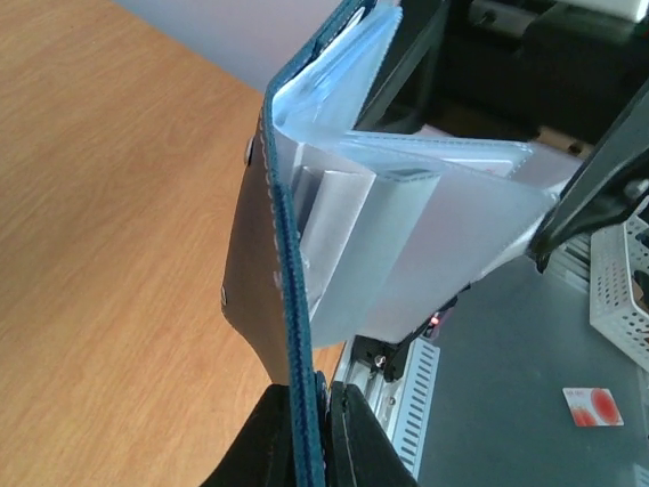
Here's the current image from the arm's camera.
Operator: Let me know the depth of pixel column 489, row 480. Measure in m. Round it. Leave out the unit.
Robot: 0.53
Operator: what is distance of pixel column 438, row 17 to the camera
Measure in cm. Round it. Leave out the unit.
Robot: 19
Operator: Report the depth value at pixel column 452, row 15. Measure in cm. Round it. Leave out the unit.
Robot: 20
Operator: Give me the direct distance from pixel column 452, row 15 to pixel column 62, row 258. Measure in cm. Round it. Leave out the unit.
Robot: 44
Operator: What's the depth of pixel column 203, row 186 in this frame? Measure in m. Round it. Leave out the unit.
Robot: 0.59
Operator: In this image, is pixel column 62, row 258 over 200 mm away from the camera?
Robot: Yes
